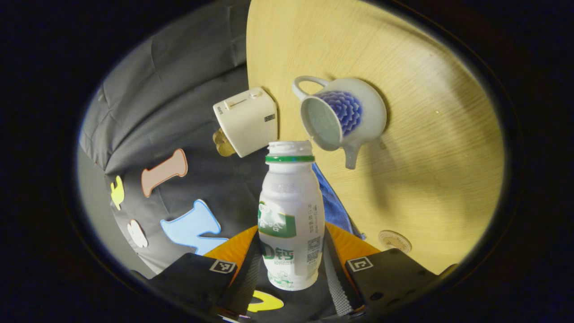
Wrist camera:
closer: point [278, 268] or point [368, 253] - point [368, 253]
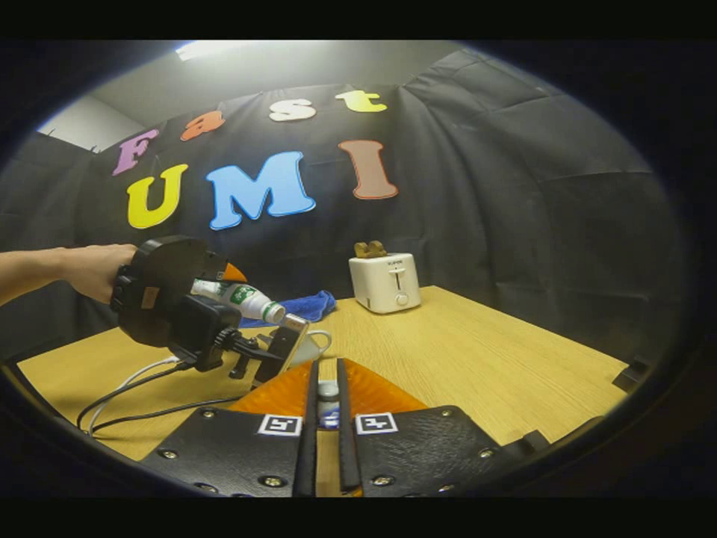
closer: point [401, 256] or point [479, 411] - point [479, 411]
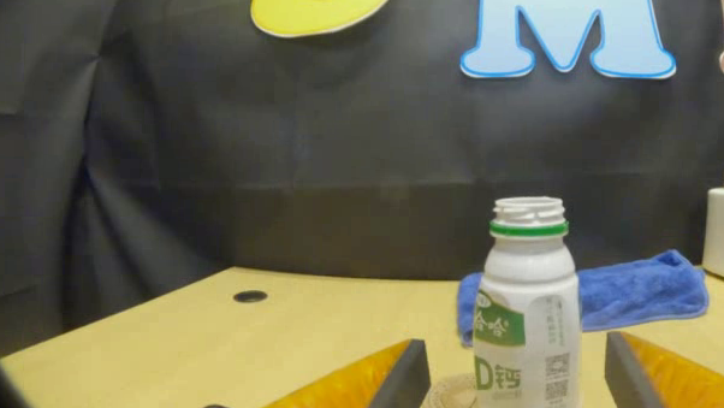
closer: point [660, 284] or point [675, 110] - point [660, 284]
